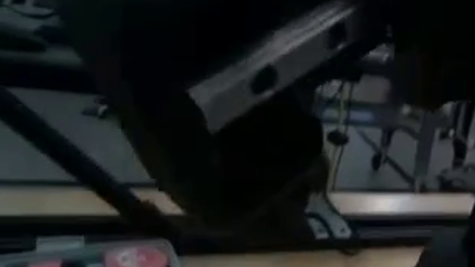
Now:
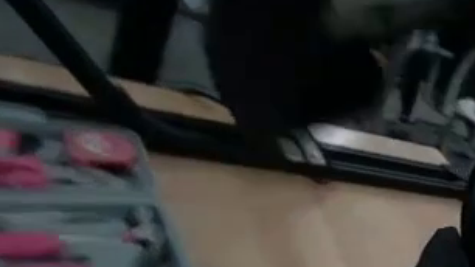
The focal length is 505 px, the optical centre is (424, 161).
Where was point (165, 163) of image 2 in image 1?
[200, 265]
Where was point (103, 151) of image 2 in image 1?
[138, 265]
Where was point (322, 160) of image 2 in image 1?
[348, 232]
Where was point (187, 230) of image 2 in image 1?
out of view
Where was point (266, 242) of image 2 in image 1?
out of view
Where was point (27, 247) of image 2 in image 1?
out of view
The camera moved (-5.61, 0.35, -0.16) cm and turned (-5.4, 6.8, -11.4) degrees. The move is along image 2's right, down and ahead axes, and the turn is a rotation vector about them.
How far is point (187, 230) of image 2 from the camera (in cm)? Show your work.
In image 1: out of view, so can't triangulate
Estimated depth ≈ 47.9 cm
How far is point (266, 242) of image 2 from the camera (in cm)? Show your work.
In image 1: out of view, so can't triangulate
Estimated depth ≈ 51.3 cm
